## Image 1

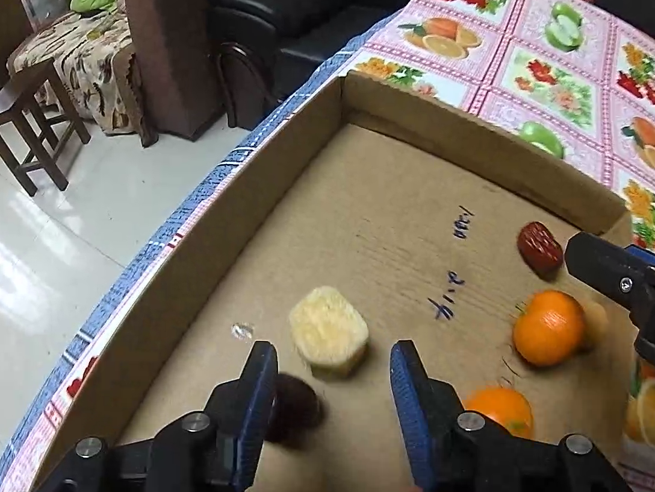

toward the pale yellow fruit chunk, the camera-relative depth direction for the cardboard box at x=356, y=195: closer
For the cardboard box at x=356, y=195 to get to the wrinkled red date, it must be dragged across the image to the right.
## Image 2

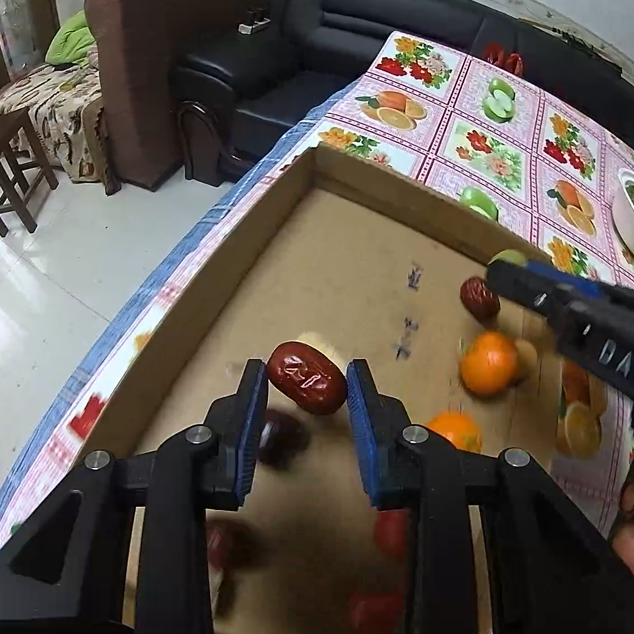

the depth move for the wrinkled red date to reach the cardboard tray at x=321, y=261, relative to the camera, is farther
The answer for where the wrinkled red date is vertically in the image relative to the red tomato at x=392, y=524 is up.
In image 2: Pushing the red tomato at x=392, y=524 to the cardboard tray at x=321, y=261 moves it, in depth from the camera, farther
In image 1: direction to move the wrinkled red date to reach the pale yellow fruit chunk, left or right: left
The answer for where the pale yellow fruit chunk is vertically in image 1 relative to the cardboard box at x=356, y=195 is down.
